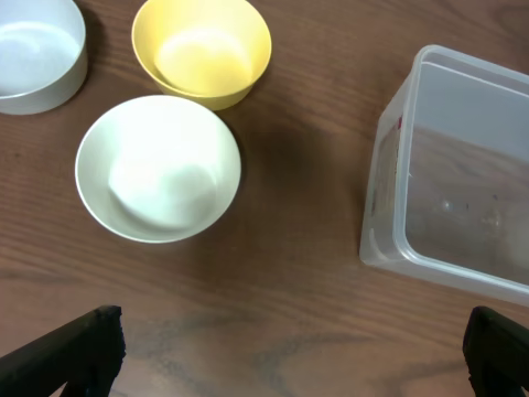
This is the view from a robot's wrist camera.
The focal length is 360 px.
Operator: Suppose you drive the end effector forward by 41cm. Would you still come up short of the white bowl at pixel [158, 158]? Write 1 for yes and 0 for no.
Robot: 0
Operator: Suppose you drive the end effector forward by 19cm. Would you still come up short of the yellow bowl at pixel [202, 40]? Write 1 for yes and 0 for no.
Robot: 1
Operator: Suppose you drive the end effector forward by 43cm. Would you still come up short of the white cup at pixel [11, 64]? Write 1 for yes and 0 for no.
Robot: 0
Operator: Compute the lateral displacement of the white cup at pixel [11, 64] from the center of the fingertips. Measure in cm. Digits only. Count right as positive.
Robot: -24.6
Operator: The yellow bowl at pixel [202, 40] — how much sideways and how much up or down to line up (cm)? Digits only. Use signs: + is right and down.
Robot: (-8.8, -5.8)
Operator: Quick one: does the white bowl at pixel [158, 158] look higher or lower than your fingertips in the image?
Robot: higher
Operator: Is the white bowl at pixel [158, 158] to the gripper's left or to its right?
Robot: left
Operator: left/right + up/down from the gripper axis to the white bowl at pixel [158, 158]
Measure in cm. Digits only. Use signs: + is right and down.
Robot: (-11.4, 3.3)
